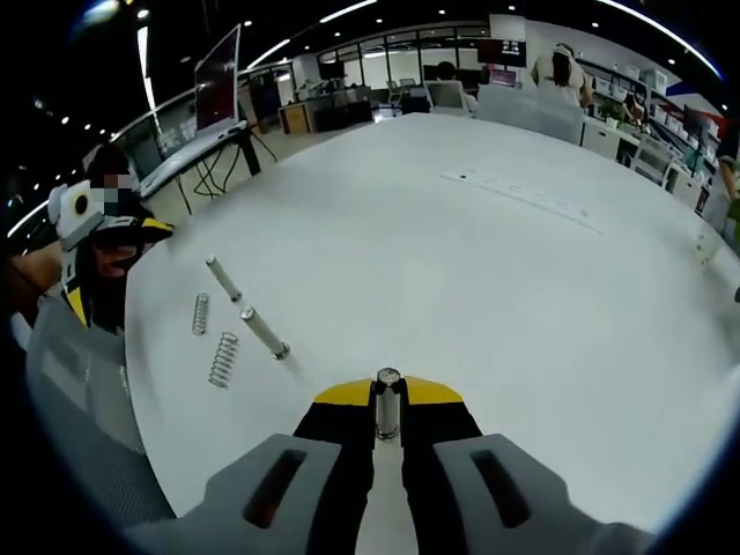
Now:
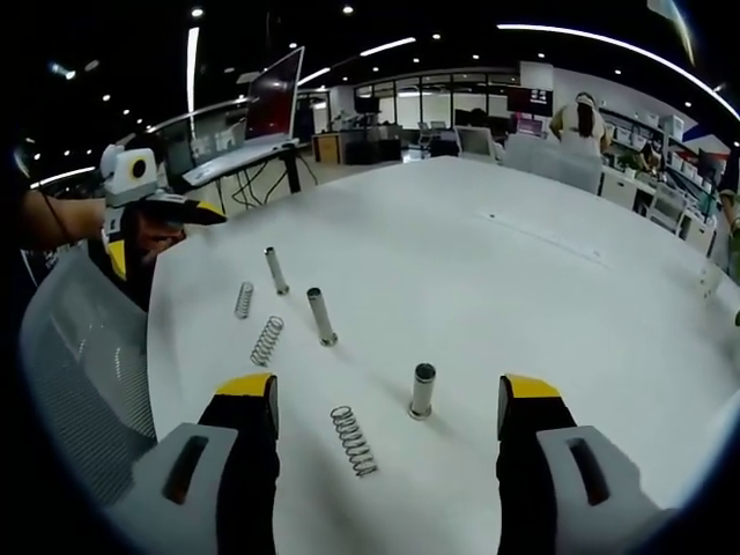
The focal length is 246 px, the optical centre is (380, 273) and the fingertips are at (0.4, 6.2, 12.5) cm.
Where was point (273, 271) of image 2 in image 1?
[221, 280]
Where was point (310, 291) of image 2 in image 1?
[247, 312]
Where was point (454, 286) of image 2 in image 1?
[421, 268]
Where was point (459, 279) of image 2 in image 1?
[427, 259]
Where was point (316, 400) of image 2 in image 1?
[271, 420]
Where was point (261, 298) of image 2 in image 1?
[216, 310]
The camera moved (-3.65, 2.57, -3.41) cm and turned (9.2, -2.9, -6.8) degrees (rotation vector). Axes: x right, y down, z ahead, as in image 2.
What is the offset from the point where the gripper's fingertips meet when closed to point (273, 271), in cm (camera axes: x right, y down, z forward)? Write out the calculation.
Same point in image 1: (221, 280)
Lens distortion: too large to triangulate
Estimated depth ≈ 25.7 cm
Right of the camera ≈ -11.9 cm
Down from the camera ≈ -0.3 cm
From the fingertips = (right, down, depth) − fingertips = (-11.9, -0.3, 25.7) − (0.4, 6.2, 12.5) = (-12.3, -6.5, 13.2) cm
Between the fingers? no
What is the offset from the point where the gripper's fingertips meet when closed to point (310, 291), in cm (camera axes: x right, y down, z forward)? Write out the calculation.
Same point in image 1: (247, 312)
Lens distortion: too large to triangulate
Estimated depth ≈ 18.7 cm
Right of the camera ≈ -5.5 cm
Down from the camera ≈ 1.4 cm
From the fingertips = (right, down, depth) − fingertips = (-5.5, 1.4, 18.7) − (0.4, 6.2, 12.5) = (-5.9, -4.8, 6.2) cm
Between the fingers? no
